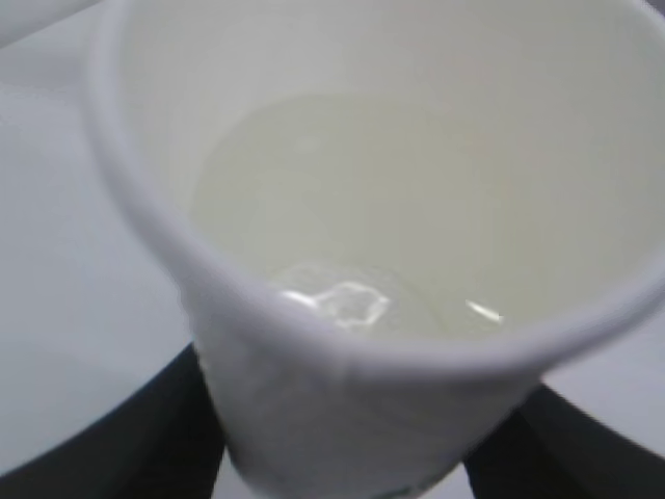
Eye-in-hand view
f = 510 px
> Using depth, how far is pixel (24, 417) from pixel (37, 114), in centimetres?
22.9 cm
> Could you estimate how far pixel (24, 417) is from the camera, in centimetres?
20.5 cm
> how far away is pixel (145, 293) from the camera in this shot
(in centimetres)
24.8 cm
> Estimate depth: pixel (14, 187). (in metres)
0.298 m
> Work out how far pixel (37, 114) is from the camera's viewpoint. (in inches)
14.0 in
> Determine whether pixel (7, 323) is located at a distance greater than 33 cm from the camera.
No
